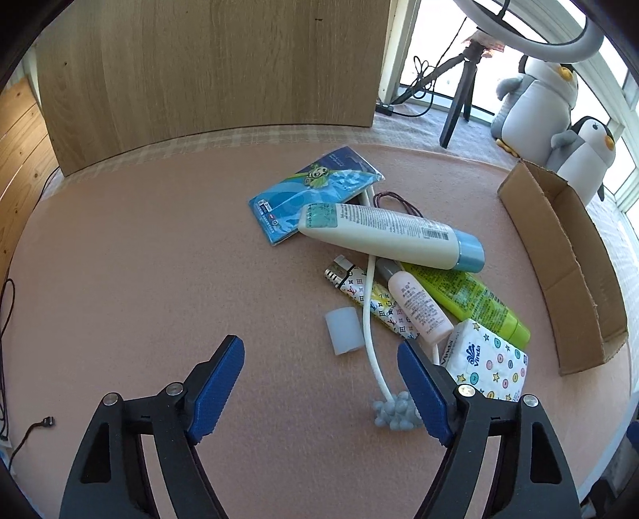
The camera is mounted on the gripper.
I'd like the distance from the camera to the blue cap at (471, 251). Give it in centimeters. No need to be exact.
16 cm.
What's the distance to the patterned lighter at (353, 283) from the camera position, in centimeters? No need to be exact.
17 cm.
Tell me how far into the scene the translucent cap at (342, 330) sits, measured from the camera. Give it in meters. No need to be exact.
0.15 m.
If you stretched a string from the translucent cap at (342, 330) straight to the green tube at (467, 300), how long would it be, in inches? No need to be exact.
4 in.
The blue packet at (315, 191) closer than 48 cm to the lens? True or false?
True.
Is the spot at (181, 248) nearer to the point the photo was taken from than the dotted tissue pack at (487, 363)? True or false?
False.
